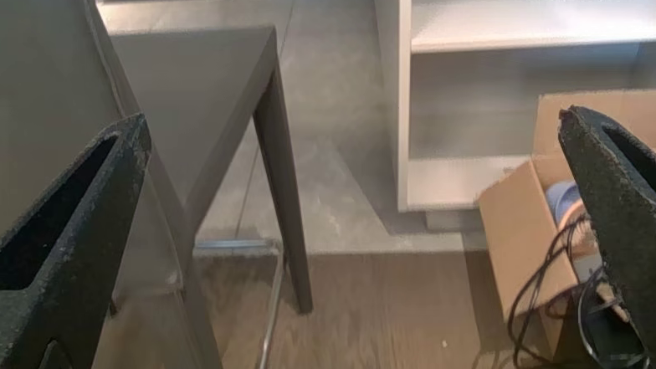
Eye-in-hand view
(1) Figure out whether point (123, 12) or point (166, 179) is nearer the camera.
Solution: point (166, 179)
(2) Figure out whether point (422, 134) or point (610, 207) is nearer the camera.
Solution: point (610, 207)
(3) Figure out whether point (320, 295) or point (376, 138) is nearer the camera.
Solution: point (320, 295)
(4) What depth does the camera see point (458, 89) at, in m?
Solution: 1.30
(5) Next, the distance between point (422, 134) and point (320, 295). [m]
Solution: 0.46
